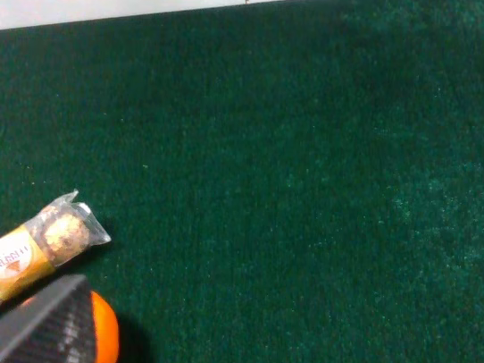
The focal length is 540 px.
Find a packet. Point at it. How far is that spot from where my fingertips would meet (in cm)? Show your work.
Where the fingertips would meet: pixel (304, 310), depth ≈ 12.0 cm
Packet: pixel (66, 227), depth ≈ 42.5 cm
Forward = object depth - fingertip depth = 42.5 - 12.0 = 30.5 cm
Right of the fingertips ≈ -17.5 cm
Down from the fingertips ≈ 1.3 cm
Straight-line distance = √(forward² + right² + down²) = √(30.5² + (-17.5)² + 1.3²) = 35.2 cm
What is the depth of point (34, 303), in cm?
10.0
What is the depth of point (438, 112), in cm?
50.8
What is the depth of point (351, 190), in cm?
45.8
